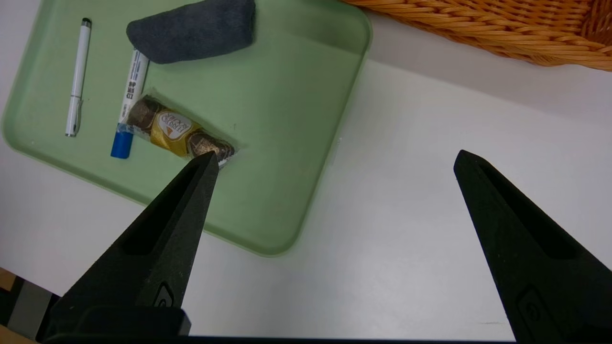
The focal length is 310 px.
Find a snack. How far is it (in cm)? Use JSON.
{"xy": [156, 122], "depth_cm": 30.9}
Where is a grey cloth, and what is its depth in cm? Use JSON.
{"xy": [202, 30], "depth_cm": 29.4}
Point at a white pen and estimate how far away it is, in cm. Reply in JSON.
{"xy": [73, 122], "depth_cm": 35.7}
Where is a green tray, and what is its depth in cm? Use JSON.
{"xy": [268, 91], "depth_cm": 33.1}
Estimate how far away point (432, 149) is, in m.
0.31
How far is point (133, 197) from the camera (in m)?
0.35
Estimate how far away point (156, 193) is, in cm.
34.5
